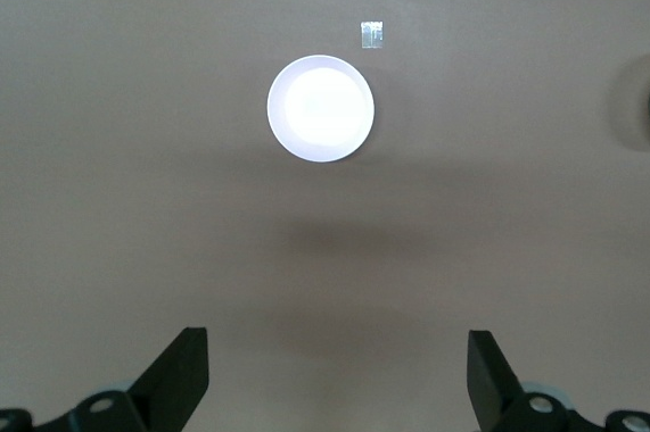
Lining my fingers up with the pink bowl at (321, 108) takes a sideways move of 47 millimeters left.
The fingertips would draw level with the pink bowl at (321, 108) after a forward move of 385 millimeters.
